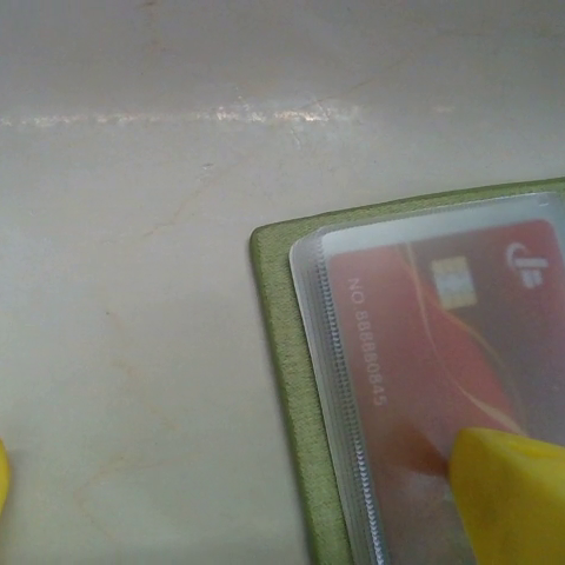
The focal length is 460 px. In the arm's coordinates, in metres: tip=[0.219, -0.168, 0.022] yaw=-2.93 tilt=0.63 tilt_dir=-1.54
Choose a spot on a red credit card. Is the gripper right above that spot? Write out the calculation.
Red credit card: at (463, 330)
Where the gripper would land: (221, 445)
Error right in the picture ≈ 0.052 m
Error up in the picture ≈ 0.025 m
Picture right, in the arm's axes = (cos(yaw), sin(yaw)) = (cos(-2.93), sin(-2.93)) = (-0.978, -0.210)
Picture up, in the arm's axes = (-sin(yaw), cos(yaw)) = (0.210, -0.978)
Move = error right × picture right + error up × picture up = 0.052 × (-0.978, -0.210) + 0.025 × (0.210, -0.978) = (-0.046, -0.035) m
Goal = tip + move = (0.219, -0.168) + (-0.046, -0.035) = (0.173, -0.203) m
Length of the move = √((-0.046)² + (-0.035)²) = 0.058 m
Lined up (within 0.02 m)? 0.058 ≥ 0.02, so no
